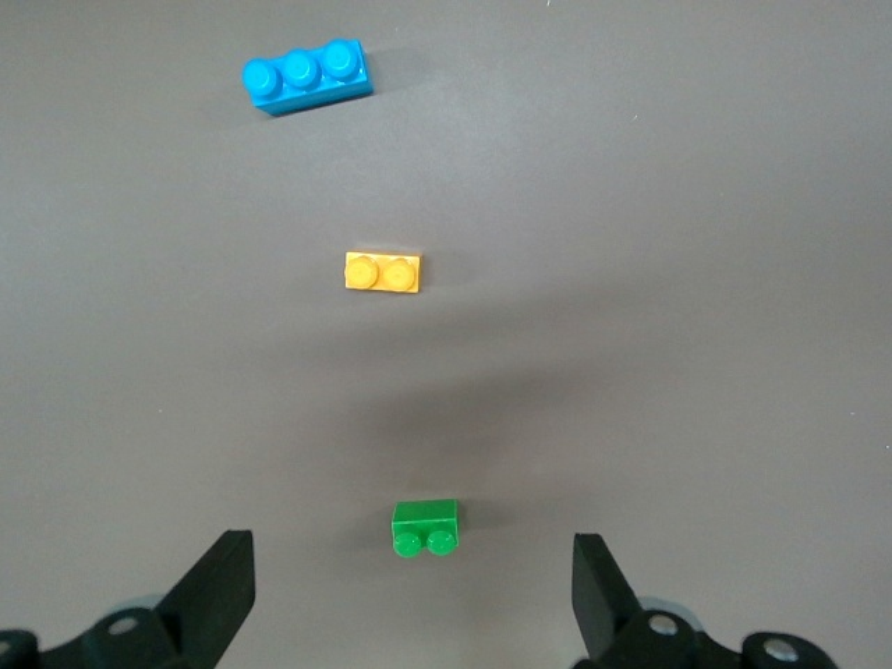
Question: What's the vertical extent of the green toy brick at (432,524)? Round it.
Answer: Its top is 5 cm up.

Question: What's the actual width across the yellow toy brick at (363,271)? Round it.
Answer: I'd put it at 3 cm.

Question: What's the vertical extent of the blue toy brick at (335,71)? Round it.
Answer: Its top is 5 cm up.

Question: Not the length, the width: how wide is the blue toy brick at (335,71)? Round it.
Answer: It measures about 5 cm.

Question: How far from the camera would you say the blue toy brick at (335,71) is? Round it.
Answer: 41 cm.

